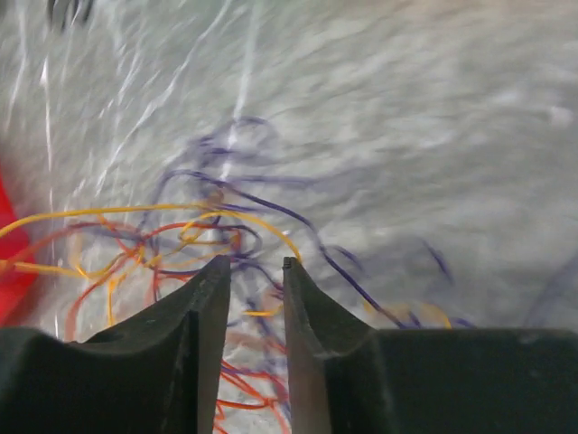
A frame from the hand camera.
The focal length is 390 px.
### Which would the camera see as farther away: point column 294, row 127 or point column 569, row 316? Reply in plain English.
Of point column 294, row 127 and point column 569, row 316, the camera is farther from point column 294, row 127.

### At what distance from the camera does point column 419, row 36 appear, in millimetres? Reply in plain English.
Point column 419, row 36 lies at roughly 185 millimeters from the camera.

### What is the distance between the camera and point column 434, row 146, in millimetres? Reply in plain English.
From the lens, point column 434, row 146 is about 179 millimeters away.

